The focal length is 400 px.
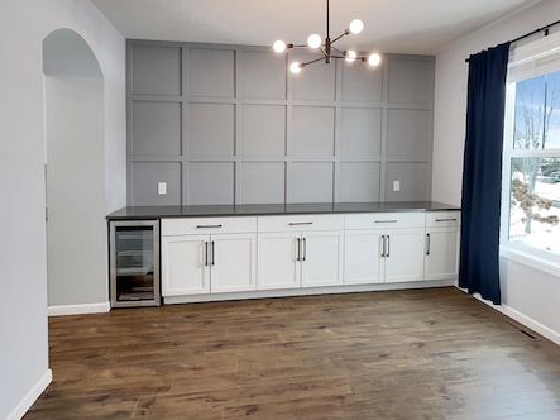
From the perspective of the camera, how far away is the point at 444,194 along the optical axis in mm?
4591

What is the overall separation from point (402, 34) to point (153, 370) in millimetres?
3663

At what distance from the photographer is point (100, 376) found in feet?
8.52

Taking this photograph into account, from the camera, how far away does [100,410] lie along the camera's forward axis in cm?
224

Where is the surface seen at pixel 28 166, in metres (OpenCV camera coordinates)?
(-1.37, -0.24, 2.20)

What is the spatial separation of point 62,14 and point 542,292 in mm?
4096

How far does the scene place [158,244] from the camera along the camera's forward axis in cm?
377

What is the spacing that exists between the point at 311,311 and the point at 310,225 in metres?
0.84

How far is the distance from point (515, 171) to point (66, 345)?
157 inches

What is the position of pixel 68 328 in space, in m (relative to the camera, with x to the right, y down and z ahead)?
(-1.73, 0.97, 3.33)

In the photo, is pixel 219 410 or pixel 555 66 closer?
pixel 219 410

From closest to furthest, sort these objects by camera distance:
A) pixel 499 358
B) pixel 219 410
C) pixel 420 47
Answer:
pixel 219 410 → pixel 499 358 → pixel 420 47

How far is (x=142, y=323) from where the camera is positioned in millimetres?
3457

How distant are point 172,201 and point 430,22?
3117 mm

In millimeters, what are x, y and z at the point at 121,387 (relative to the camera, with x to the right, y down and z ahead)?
(-953, 1072, 2460)

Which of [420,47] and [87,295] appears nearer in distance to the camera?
[87,295]

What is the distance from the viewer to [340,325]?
3375 millimetres

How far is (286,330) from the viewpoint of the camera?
3.28 meters

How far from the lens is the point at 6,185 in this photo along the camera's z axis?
200cm

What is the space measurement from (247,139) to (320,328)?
2209mm

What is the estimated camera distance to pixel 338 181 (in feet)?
15.3

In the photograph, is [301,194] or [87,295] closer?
[87,295]

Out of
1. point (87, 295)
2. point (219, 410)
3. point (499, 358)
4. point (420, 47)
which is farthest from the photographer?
point (420, 47)
